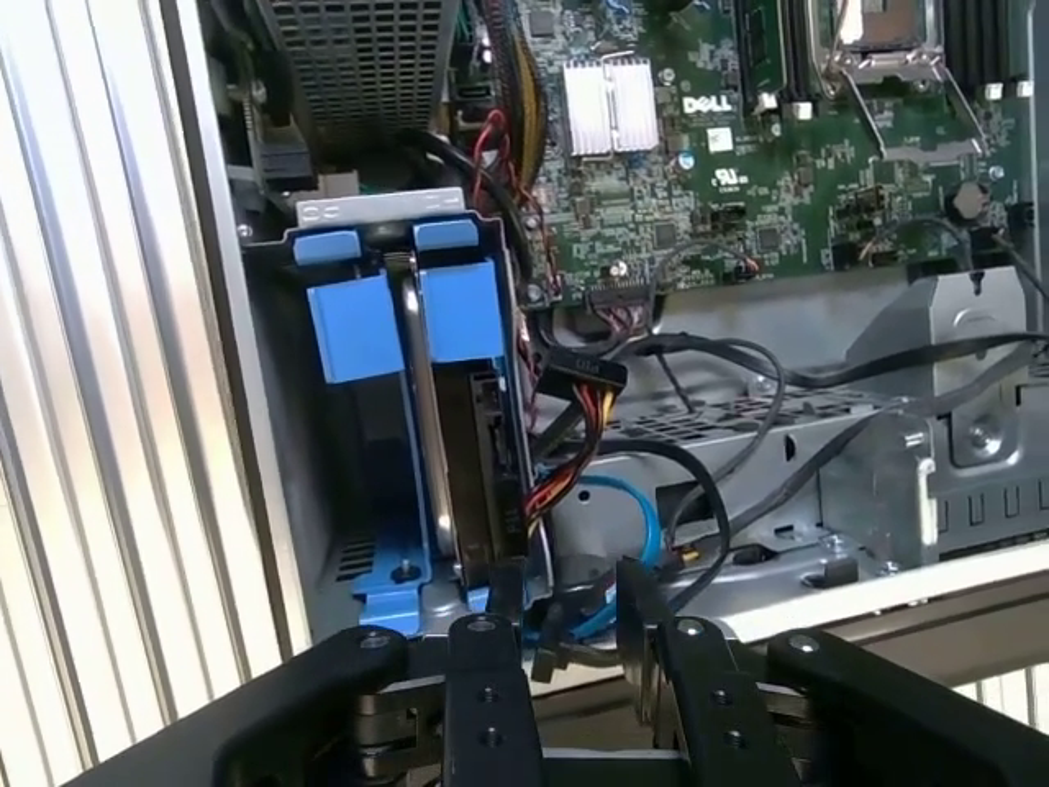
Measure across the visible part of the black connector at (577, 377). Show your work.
True size ≈ 2.3 cm
Edge pixels: (542, 368), (622, 389)
Apparent size = √((622 - 542)² + (389 - 368)²) = 83 px
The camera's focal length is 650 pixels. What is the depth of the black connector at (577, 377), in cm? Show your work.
Distance from the camera = focal length × true size / apparent size = 650 × 2.3 / 83 = 18.0 cm
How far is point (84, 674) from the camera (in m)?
0.33
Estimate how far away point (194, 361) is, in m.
0.32
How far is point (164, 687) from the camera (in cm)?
33.5
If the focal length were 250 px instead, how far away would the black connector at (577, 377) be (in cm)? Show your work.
Distance from the camera = focal length × true size / apparent size = 250 × 2.3 / 83 = 6.9 cm
